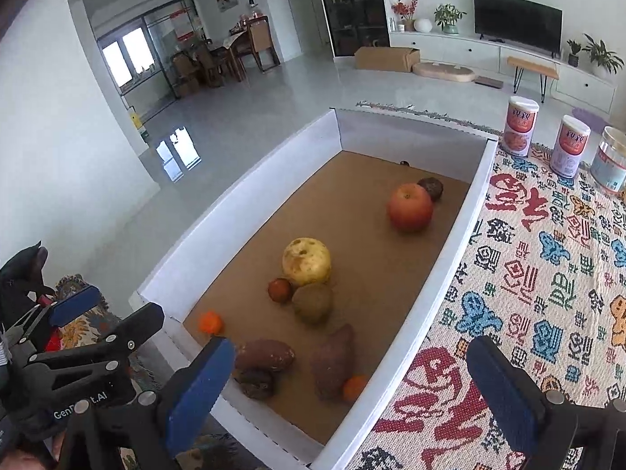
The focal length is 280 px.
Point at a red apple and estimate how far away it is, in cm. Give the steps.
Location: (410, 207)
Edges: (410, 183), (410, 232)
Apparent span = 232 - 183 = 49 px
Physical span: about 6.8 cm
Depth = focal length * physical span / apparent span = 280 * 6.8 / 49 = 38.9 cm
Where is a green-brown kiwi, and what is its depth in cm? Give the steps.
Location: (312, 302)
Edges: (308, 285), (319, 324)
Apparent span = sqrt((319 - 308)^2 + (324 - 285)^2) = 41 px
Physical span: about 4.8 cm
Depth = focal length * physical span / apparent span = 280 * 4.8 / 41 = 32.8 cm
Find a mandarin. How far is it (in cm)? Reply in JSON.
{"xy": [210, 322], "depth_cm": 32.1}
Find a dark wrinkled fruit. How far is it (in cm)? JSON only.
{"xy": [256, 383], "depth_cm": 26.5}
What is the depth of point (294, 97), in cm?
222.7
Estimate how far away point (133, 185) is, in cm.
143.1
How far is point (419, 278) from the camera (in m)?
0.342
